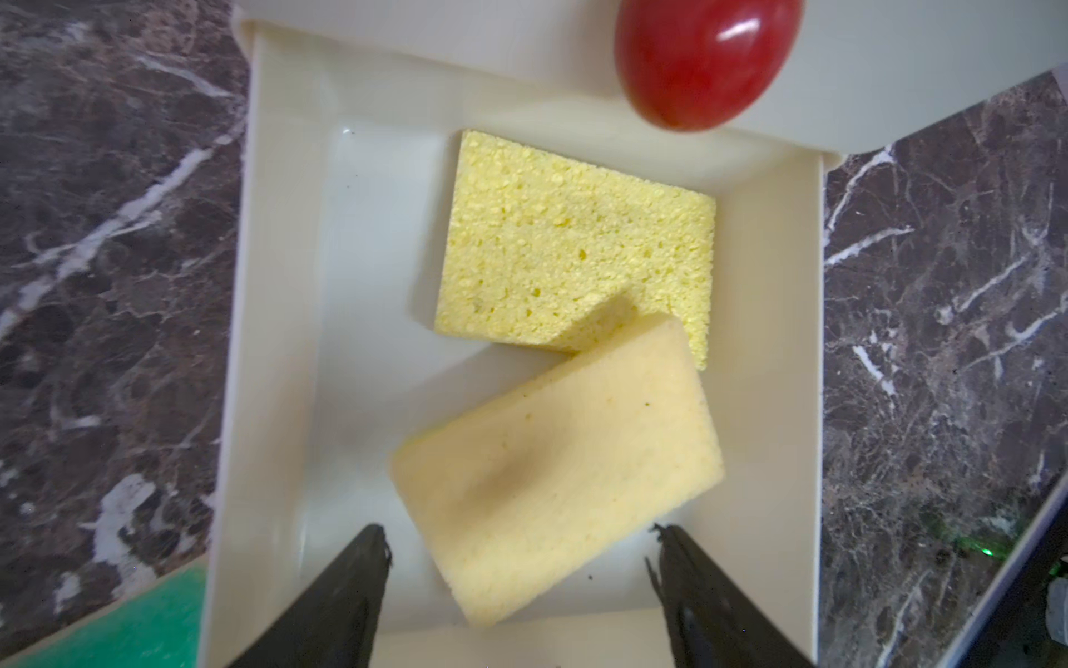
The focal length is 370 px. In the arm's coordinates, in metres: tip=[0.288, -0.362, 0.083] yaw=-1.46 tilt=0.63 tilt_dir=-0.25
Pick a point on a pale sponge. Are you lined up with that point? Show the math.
Pale sponge: pixel (554, 457)
Where the gripper would land if it went straight down: (498, 505)
Offset right in the image ≈ 0.019 m
Offset up in the image ≈ 0.014 m
Image right, in the arm's axes = (cos(yaw), sin(yaw)) = (cos(-1.46), sin(-1.46)) = (0.111, -0.994)
Image up, in the arm's axes = (-sin(yaw), cos(yaw)) = (0.994, 0.111)
Move = offset right * image right + offset up * image up = 0.019 * (0.111, -0.994) + 0.014 * (0.994, 0.111) = (0.016, -0.017) m
Goal = tip + move = (0.288, -0.362) + (0.016, -0.017) = (0.304, -0.379) m
Length of the move = sqrt(0.016^2 + (-0.017)^2) = 0.023 m
Lined up (within 0.02 m)? 0.023 >= 0.02, so no
